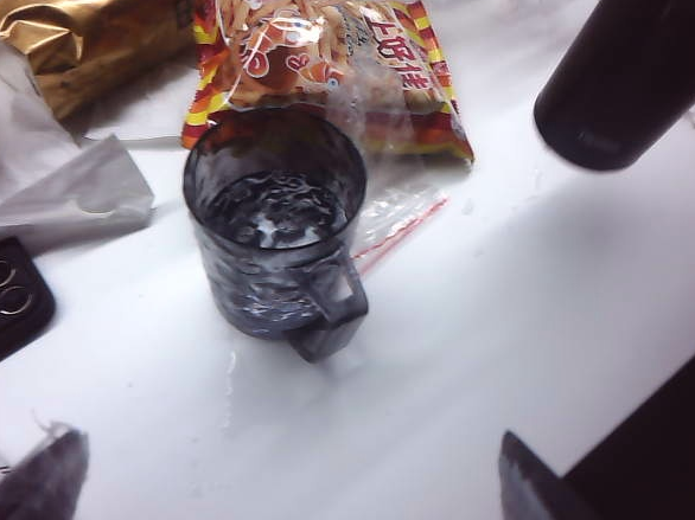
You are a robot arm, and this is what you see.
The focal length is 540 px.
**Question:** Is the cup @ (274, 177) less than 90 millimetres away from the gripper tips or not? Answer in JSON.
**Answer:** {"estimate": false}

